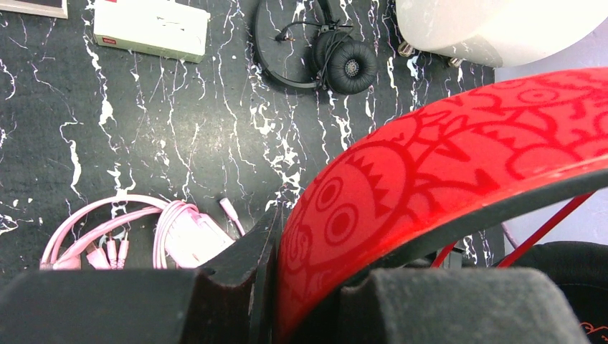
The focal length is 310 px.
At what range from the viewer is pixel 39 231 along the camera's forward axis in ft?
1.06

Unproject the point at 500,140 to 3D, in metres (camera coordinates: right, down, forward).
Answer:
(0.035, -0.006, 0.053)

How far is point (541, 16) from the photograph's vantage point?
0.36 metres

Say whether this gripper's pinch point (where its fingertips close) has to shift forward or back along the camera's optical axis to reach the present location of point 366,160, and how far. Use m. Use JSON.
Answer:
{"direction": "back", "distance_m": 0.076}

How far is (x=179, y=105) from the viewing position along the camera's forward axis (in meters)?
0.38

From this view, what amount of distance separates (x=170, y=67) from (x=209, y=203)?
17.6 cm

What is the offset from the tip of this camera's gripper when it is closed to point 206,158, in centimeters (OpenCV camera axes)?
(-11.5, -3.9, 24.8)

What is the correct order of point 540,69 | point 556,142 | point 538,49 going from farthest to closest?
1. point 540,69
2. point 538,49
3. point 556,142

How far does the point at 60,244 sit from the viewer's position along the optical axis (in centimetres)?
32.0

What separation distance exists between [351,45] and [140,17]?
0.815 ft

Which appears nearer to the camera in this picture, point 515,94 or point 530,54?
point 515,94

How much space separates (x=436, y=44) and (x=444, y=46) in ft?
0.04

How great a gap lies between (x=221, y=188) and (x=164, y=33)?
192 mm

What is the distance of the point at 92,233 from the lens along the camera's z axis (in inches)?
11.96

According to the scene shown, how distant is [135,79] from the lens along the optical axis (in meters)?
0.36

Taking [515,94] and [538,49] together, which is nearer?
[515,94]

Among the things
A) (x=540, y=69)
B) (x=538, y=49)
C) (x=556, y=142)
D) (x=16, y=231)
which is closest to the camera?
(x=556, y=142)

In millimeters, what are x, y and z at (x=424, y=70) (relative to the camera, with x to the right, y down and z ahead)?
(231, -191, 563)

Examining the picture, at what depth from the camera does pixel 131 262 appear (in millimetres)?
362

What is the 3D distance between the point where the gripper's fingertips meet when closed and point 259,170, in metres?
0.28

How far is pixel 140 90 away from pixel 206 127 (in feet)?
0.28

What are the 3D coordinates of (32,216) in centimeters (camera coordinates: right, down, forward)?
(-27.9, 4.3, 32.1)

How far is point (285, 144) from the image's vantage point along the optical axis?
445mm

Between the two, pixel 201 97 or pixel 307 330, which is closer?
pixel 307 330

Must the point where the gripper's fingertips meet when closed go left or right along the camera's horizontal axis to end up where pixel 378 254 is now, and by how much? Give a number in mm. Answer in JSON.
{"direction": "right", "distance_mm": 17}

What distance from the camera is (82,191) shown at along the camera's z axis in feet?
1.11

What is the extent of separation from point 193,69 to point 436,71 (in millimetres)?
437
